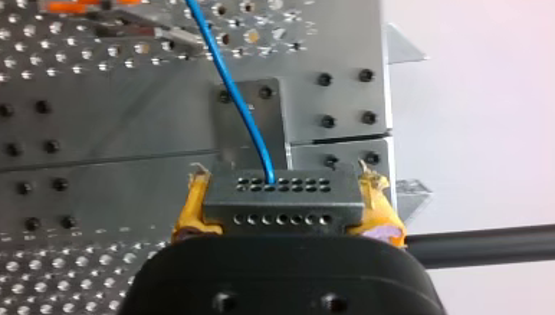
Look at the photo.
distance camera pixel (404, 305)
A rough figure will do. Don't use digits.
Seven centimetres

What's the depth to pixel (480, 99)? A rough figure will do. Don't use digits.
Thirty-four centimetres

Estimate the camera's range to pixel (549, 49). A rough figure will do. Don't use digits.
Thirty-three centimetres

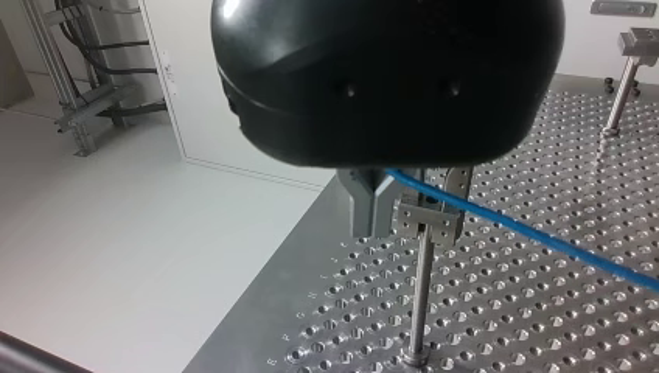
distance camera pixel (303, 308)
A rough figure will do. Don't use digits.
Thirty-four centimetres

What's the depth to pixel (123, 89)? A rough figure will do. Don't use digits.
One hundred ninety-six centimetres

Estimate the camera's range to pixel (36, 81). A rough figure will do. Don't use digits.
Two hundred thirty-three centimetres

